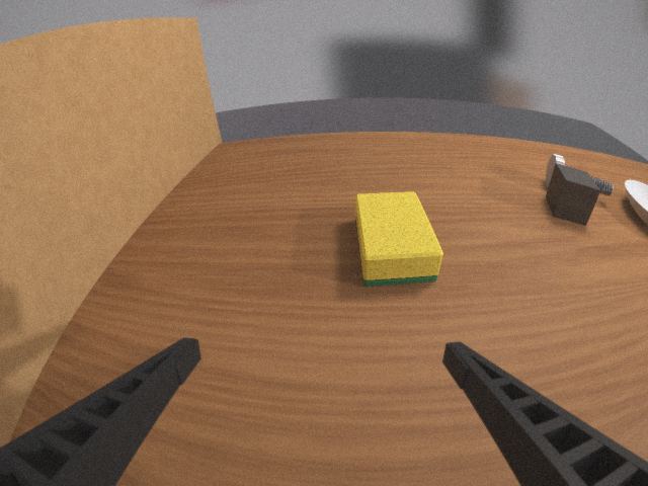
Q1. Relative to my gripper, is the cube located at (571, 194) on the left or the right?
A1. right

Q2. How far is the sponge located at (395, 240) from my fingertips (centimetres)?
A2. 13.2

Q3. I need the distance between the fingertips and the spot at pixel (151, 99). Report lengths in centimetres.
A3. 39.9

